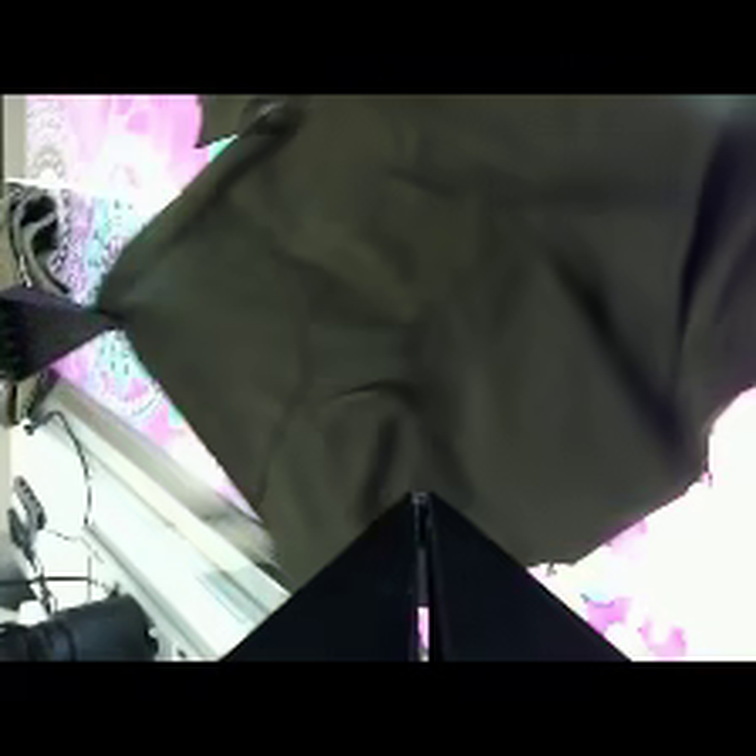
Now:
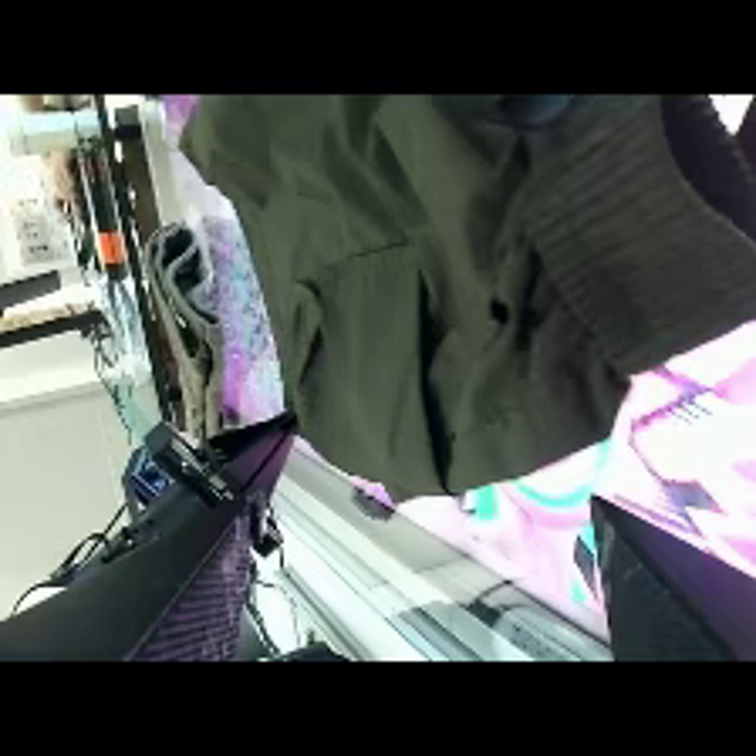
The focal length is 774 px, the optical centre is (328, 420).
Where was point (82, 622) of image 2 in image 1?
on the gripper
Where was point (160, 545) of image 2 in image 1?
on the gripper
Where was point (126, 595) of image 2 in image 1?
on the gripper
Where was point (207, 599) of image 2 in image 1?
on the gripper
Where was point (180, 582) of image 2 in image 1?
on the gripper
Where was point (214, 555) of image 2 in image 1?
on the gripper
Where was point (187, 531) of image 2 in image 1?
on the gripper
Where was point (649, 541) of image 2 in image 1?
on the gripper
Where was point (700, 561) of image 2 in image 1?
on the gripper
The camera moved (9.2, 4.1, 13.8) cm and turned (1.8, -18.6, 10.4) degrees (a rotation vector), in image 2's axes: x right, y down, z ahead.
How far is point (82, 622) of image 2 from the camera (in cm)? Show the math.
In image 1: it moves with the camera, so can't triangulate
Estimated depth: about 10.7 cm
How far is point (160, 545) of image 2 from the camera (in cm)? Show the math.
In image 1: it moves with the camera, so can't triangulate
Estimated depth: about 13.6 cm
